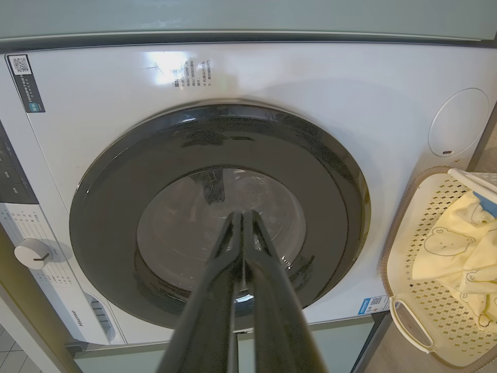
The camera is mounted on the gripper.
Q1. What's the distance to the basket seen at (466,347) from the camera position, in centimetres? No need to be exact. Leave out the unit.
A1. 37

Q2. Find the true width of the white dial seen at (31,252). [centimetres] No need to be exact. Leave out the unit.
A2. 5

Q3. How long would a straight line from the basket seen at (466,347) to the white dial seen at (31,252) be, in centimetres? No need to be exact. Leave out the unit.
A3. 70

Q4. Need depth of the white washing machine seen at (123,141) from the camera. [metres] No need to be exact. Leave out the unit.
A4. 0.29

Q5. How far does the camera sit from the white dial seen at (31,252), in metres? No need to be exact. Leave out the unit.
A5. 0.38

